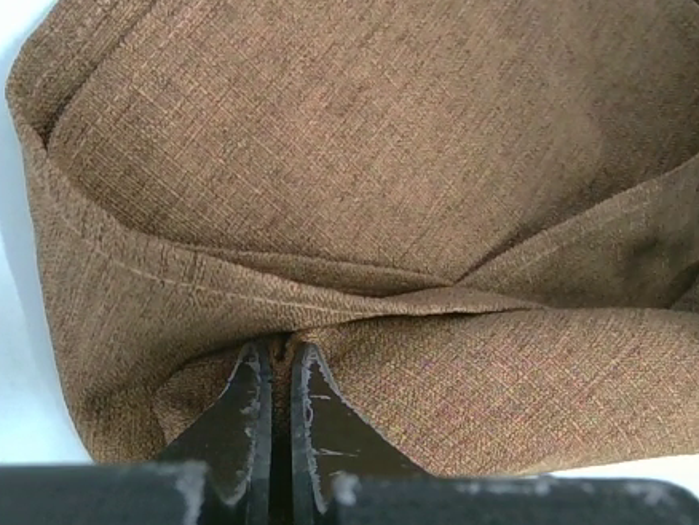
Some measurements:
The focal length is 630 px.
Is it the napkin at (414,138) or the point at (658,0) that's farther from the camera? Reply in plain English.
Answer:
I think the point at (658,0).
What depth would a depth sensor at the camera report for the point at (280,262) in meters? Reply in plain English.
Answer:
Its depth is about 0.154 m.
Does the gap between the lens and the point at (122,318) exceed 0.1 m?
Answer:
Yes.
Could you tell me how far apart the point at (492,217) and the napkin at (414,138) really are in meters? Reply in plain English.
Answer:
About 0.035 m.
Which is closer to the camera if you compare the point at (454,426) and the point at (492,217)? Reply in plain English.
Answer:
Closer: the point at (454,426)
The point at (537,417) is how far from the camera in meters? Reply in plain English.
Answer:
Looks like 0.165 m.
